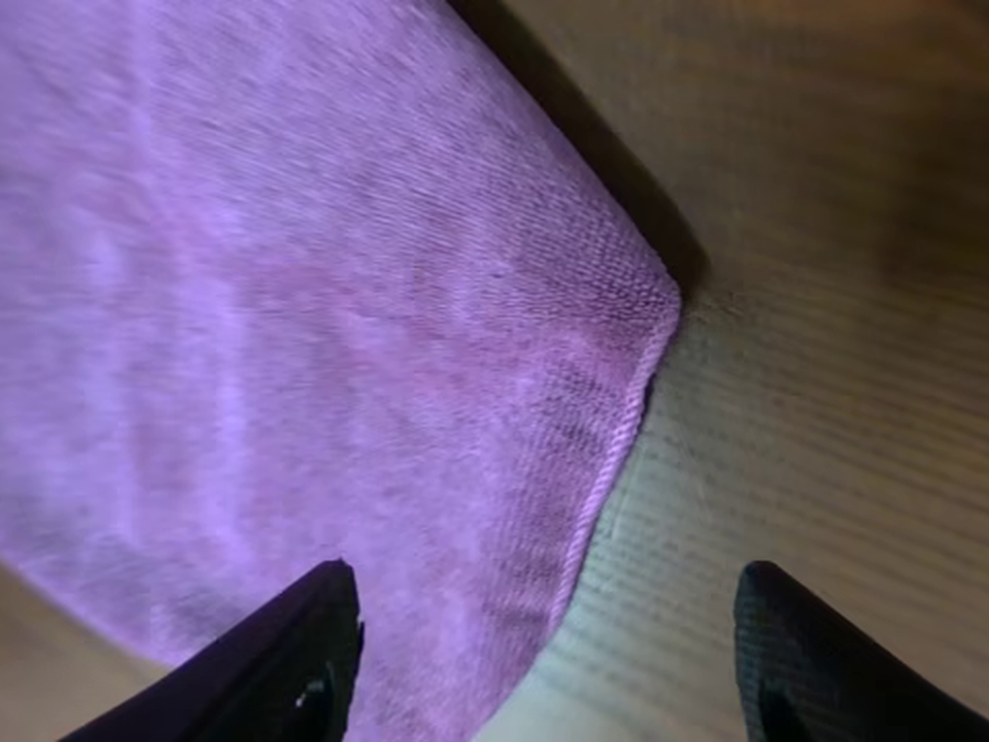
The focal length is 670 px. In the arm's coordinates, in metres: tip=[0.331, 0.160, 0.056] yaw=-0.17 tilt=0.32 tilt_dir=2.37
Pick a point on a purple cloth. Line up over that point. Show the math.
Purple cloth: pixel (283, 299)
Spot straight below the gripper: (617, 448)
Error right in the image ≈ -0.090 m
Error up in the image ≈ 0.031 m
Image right, in the arm's axes = (cos(yaw), sin(yaw)) = (cos(-0.17), sin(-0.17)) = (0.986, -0.169)
Image up, in the arm's axes = (-sin(yaw), cos(yaw)) = (0.169, 0.986)
Move = error right · image right + error up · image up = -0.090 · (0.986, -0.169) + 0.031 · (0.169, 0.986) = (-0.084, 0.046) m
New position = tip + move = (0.331, 0.160) + (-0.084, 0.046) = (0.247, 0.206) m
Length of the move = √((-0.084)² + 0.046²) = 0.096 m
Lined up before moving (within 0.02 m)? 0.096 ≥ 0.02, so no
